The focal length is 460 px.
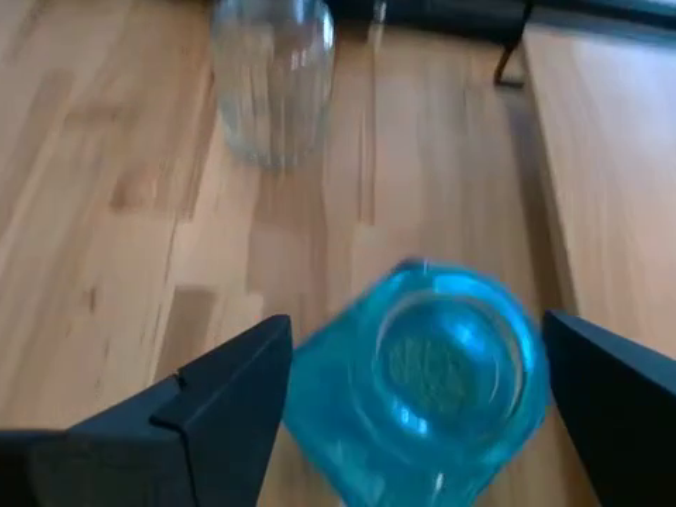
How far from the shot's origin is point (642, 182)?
9.52 inches

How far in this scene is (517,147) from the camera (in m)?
0.304

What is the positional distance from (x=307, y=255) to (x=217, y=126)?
105mm

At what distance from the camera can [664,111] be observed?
27.0cm

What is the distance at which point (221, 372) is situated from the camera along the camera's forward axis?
0.075 meters

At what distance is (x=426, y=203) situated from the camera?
27.5cm

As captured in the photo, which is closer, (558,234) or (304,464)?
(304,464)

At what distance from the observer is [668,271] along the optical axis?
216 millimetres

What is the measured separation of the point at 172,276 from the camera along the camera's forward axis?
0.240m

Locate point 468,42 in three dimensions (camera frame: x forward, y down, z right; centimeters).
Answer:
(34.8, -16.4, 10.2)

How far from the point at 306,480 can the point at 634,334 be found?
0.163 meters

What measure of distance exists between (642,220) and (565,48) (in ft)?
0.436

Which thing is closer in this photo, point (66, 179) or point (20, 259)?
point (20, 259)

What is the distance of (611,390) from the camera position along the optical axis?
0.074 meters

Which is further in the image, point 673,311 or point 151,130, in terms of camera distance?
point 151,130

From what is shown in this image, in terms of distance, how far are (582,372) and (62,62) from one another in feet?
1.112

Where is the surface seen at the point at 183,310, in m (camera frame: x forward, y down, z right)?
(0.232, 0.028, -0.076)
